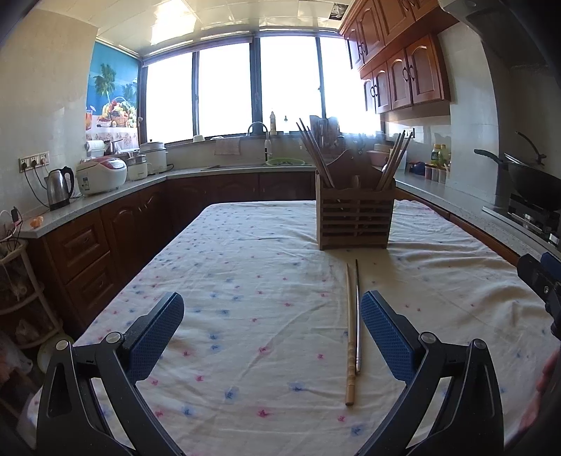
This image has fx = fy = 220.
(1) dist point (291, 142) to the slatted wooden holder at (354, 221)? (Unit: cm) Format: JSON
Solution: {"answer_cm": 164.9}
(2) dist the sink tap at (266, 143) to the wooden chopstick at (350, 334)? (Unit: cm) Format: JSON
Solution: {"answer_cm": 175.0}
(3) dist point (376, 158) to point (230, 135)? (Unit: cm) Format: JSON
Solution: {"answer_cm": 140.8}
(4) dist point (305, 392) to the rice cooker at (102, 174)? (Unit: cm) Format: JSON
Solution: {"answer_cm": 131.2}
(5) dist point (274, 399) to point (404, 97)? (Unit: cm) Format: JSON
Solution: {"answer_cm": 157.6}
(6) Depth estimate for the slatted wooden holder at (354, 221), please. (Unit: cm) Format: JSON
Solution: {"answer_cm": 37.0}
